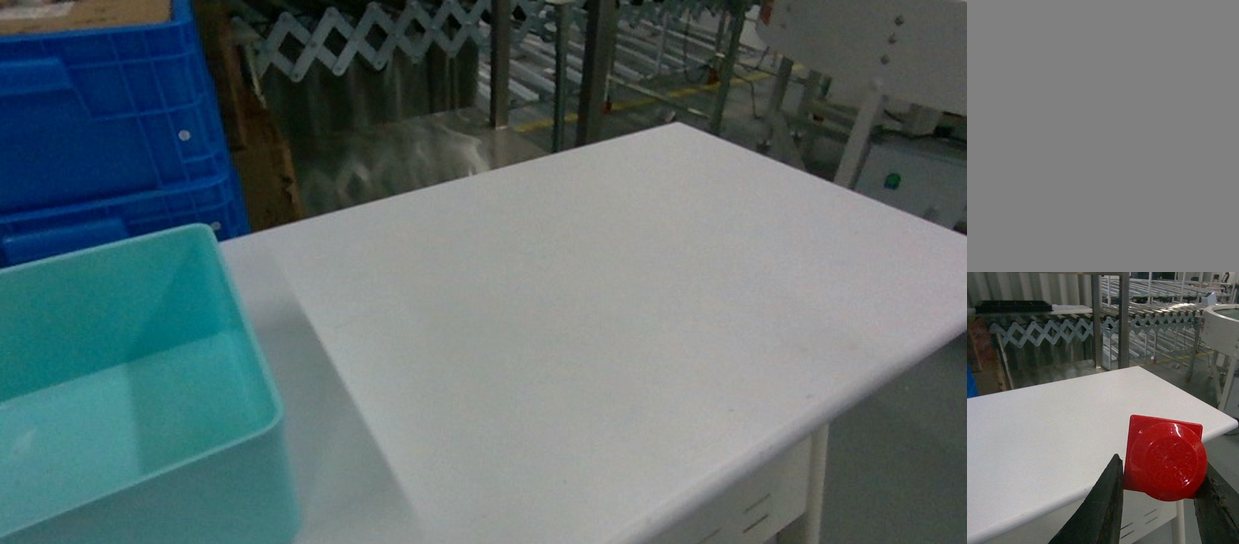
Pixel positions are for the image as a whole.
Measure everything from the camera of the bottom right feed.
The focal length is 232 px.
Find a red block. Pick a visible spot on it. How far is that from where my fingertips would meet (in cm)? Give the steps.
Where the fingertips would meet: pixel (1155, 464), depth ~ 10.1 cm
Red block: pixel (1164, 458), depth ~ 8.0 cm
Ahead = object depth - fingertip depth = 8.0 - 10.1 = -2.1 cm
Right of the fingertips ~ 0.1 cm
Down from the fingertips ~ -0.7 cm
Total distance = sqrt(ahead**2 + right**2 + down**2) = sqrt((-2.1)**2 + 0.1**2 + (-0.7)**2) = 2.2 cm
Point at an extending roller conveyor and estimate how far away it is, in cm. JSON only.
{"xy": [1064, 325], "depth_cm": 166.9}
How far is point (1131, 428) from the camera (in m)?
0.094
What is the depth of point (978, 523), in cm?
34.6
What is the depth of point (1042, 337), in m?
1.621
